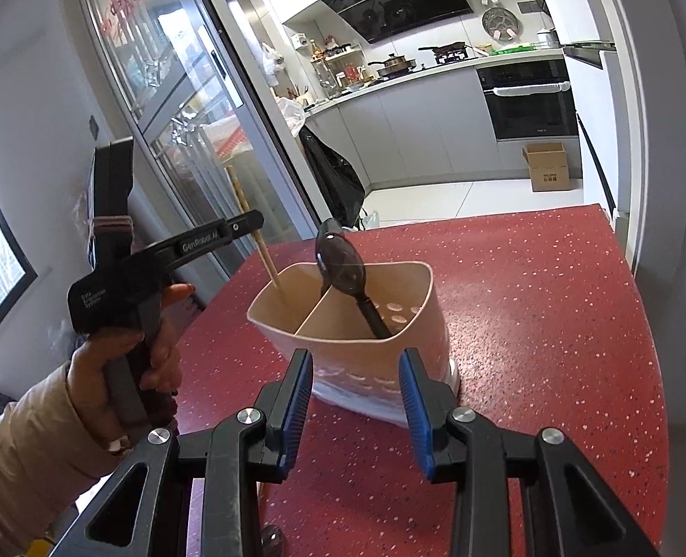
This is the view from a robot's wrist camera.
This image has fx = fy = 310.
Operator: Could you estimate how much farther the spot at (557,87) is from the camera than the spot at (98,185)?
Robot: Looks like 928 mm.
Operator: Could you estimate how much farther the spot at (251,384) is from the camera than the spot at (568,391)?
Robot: Looks like 178 mm.
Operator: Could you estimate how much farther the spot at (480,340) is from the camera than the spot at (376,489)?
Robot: Looks like 78 mm.
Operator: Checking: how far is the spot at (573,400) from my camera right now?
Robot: Somewhere near 190 mm.
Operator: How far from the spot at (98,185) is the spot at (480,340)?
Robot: Roughly 348 mm in a straight line.
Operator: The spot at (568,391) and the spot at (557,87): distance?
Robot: Looks like 1657 mm.
